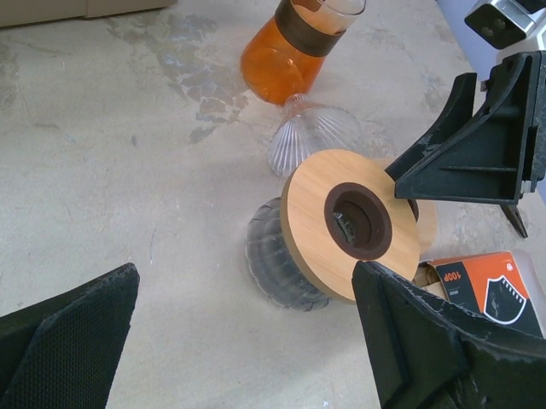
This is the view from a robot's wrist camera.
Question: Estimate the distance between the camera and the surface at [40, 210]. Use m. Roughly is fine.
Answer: 0.28 metres

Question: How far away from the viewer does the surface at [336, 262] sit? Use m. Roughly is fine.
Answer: 0.25 metres

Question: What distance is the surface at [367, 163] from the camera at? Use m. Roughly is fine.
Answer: 0.30 metres

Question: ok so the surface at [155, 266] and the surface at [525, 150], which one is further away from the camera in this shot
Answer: the surface at [155, 266]

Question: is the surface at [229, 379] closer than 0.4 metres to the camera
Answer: yep

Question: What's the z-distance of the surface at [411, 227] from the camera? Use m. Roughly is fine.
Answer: 0.30 metres

